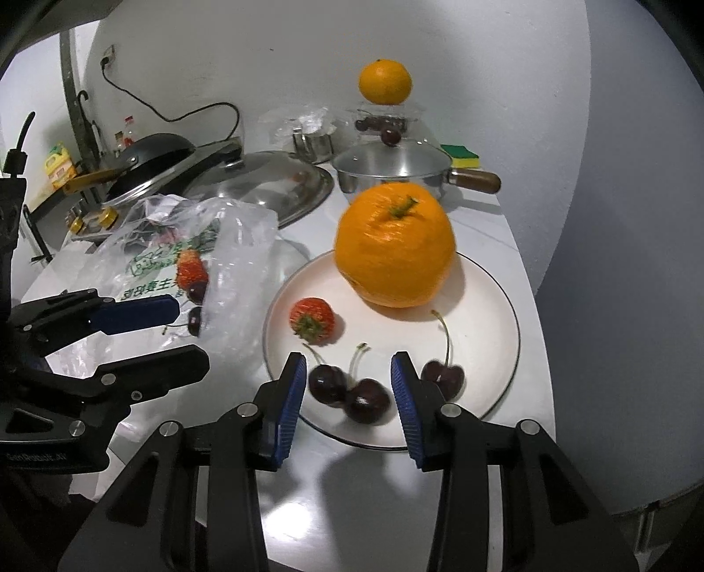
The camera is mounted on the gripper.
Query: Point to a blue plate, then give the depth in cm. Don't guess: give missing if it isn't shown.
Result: missing
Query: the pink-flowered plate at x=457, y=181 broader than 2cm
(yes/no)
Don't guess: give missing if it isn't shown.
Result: missing
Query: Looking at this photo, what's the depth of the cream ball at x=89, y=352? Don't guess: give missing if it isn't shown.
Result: missing
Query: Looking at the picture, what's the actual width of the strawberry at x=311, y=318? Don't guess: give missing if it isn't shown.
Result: About 3.2cm across.
